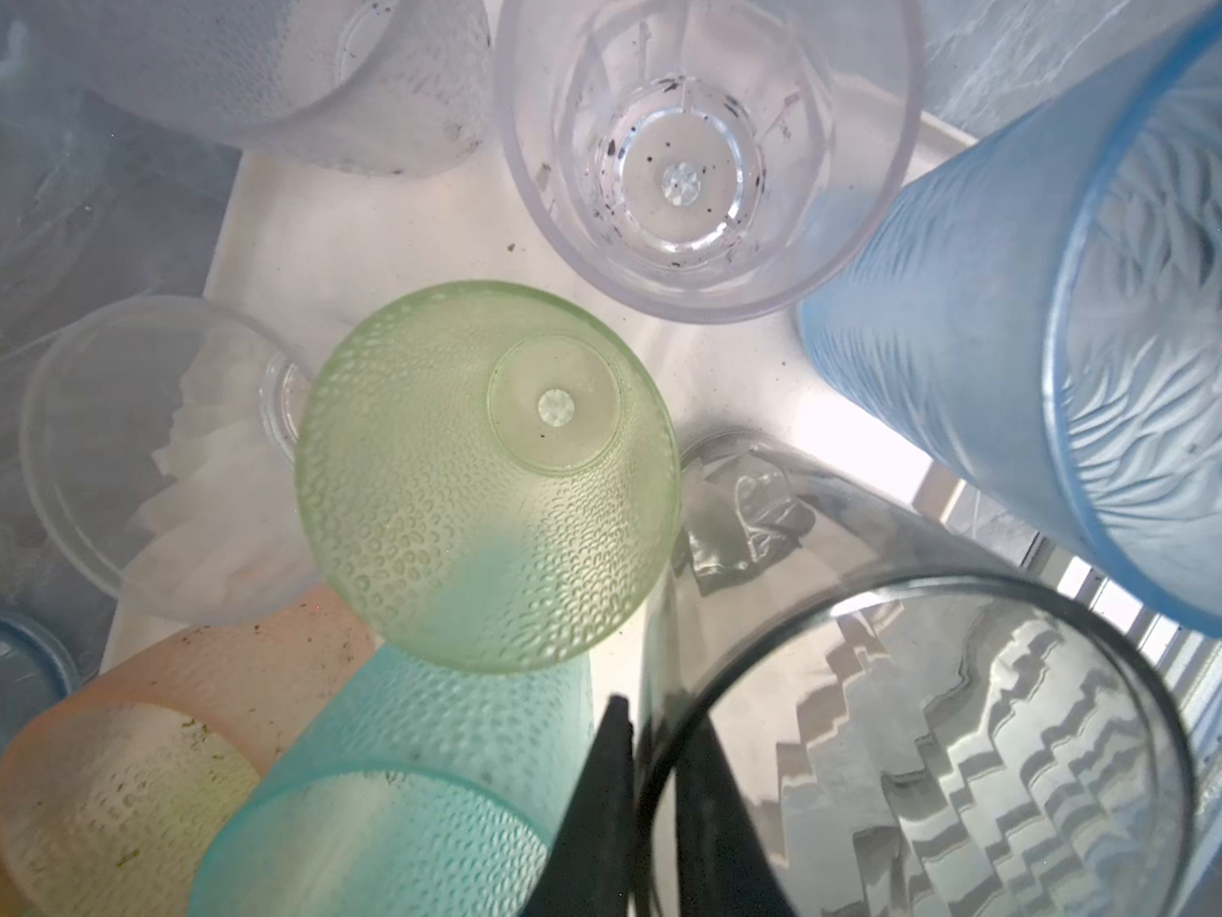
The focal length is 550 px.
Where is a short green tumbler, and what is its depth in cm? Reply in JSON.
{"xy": [443, 538], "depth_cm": 11.3}
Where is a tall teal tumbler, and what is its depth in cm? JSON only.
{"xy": [405, 812], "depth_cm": 10.4}
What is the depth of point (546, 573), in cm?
11.5
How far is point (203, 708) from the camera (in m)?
0.14
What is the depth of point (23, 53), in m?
0.18
